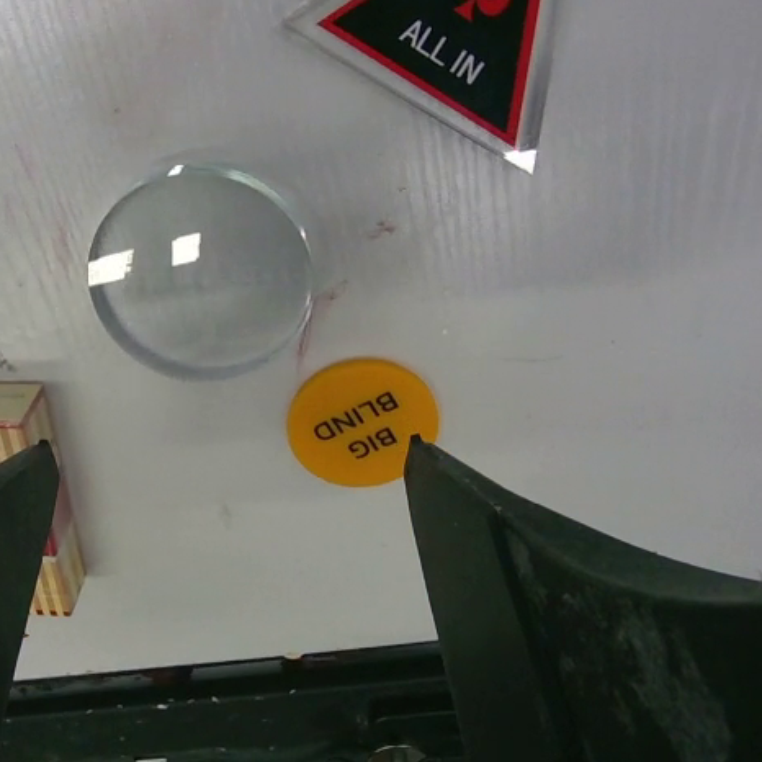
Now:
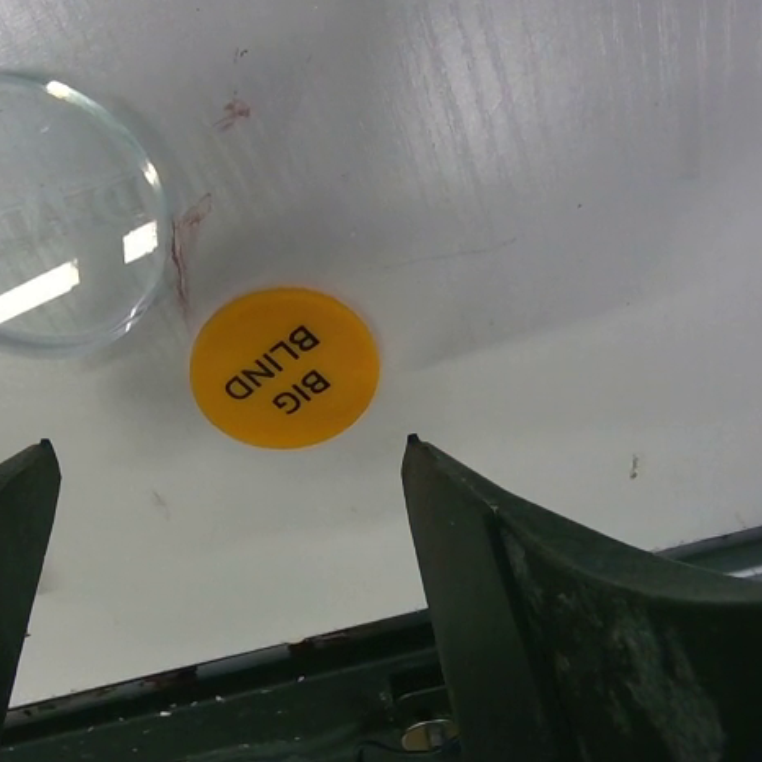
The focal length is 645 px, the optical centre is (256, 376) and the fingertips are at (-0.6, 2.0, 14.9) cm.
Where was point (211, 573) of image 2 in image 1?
[245, 583]
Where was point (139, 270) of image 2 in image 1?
[277, 327]
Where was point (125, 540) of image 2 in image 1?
[183, 542]
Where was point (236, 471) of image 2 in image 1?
[298, 498]
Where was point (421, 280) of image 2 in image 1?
[485, 374]
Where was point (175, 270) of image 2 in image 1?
[302, 332]
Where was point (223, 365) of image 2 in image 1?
[318, 410]
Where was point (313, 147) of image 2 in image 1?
[432, 263]
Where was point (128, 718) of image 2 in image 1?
[126, 706]
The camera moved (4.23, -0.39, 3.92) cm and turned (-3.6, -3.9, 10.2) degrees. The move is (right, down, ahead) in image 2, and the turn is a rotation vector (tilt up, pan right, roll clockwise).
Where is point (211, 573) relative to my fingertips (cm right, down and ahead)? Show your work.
In image 1: (245, 583)
Lens distortion: small
Without the rotation = (245, 583) rotated by (3.6, 3.9, -10.2) degrees = (321, 535)
Shift in x = 321 - 211 = 110 px
Pixels from centre = 321 - 256 = 65 px
Depth = (focal length · move right - pixels from centre · move ahead) / shift = (645 · 4.23 - 65 · 3.92) / 110 = (2728.35 - 254.8) / 110 = 2473.55 / 110 = 22.5 cm
Right of the camera = (x - centre x) · depth / focal length = (211 - 256) · 22.5 / 645 = -1.6 cm
Down from the camera = (y - centre y) · depth / focal length = (573 - 376) · 22.5 / 645 = 6.9 cm
Offset = (right, down, depth) - fingertips = (-1.6, 6.9, 22.5) - (-0.6, 2.0, 14.9) = (-1.0, 4.9, 7.6) cm
Between the fingers? no
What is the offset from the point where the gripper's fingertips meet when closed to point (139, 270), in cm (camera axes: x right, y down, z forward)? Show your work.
In image 1: (277, 327)
Lens distortion: small
Without the rotation = (277, 327) rotated by (3.6, 3.9, -10.2) degrees = (308, 279)
Shift in x = 308 - 139 = 169 px
Pixels from centre = 308 - 256 = 52 px
Depth = (focal length · move right - pixels from centre · move ahead) / shift = (645 · 4.23 - 52 · 3.92) / 169 = (2728.35 - 203.84) / 169 = 2524.51 / 169 = 14.9 cm
Right of the camera = (x - centre x) · depth / focal length = (139 - 256) · 14.9 / 645 = -2.7 cm
Down from the camera = (y - centre y) · depth / focal length = (270 - 376) · 14.9 / 645 = -2.4 cm
Offset = (right, down, depth) - fingertips = (-2.7, -2.4, 14.9) - (-0.6, 2.0, 14.9) = (-2.1, -4.4, 0.0) cm
Between the fingers? no
